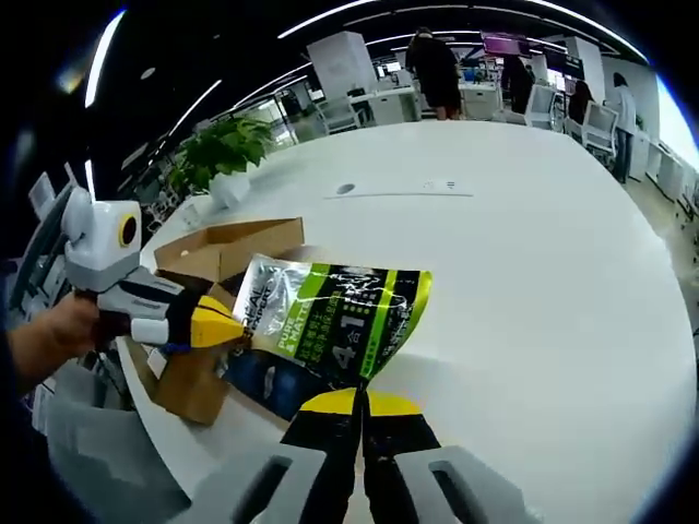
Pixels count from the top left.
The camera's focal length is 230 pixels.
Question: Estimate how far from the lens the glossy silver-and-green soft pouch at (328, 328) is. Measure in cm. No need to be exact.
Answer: approx. 15 cm

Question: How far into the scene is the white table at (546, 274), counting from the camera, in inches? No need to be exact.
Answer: approx. 8 in

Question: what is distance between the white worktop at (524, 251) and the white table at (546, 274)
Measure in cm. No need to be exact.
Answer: approx. 4 cm

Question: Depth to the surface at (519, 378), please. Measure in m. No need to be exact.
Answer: approx. 0.15 m

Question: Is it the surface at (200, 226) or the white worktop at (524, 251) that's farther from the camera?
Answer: the surface at (200, 226)

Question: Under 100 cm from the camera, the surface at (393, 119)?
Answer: no

